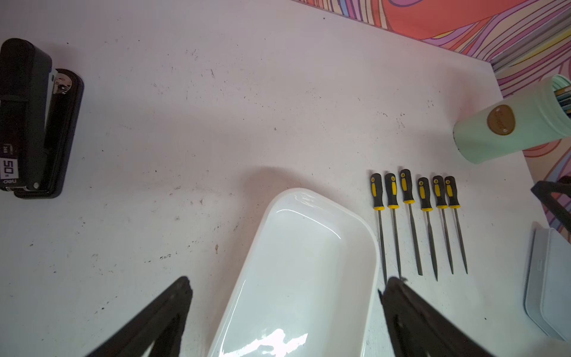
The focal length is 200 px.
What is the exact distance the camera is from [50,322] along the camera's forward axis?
205mm

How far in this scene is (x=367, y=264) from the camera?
269 millimetres

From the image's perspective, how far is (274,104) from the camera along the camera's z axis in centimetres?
35.2

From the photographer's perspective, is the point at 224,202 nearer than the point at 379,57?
Yes

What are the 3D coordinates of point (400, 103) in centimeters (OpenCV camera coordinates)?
(25.5, -15.2, 44.8)

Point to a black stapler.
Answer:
(34,117)

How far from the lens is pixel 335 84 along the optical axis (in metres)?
0.407

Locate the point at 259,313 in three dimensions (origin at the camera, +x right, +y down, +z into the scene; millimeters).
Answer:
(-35, 168, 259)

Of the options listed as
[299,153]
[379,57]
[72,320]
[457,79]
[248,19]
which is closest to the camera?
[72,320]

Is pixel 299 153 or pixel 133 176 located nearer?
pixel 133 176

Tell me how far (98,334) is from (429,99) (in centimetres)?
69.7

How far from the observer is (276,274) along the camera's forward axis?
0.911 ft

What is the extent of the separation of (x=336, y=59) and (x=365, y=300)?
0.419 metres

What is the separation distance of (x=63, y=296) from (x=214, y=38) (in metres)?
0.391

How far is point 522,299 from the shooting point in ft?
1.321

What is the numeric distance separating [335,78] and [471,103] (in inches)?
16.22

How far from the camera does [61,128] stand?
0.797ft

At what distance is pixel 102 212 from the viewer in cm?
24.1
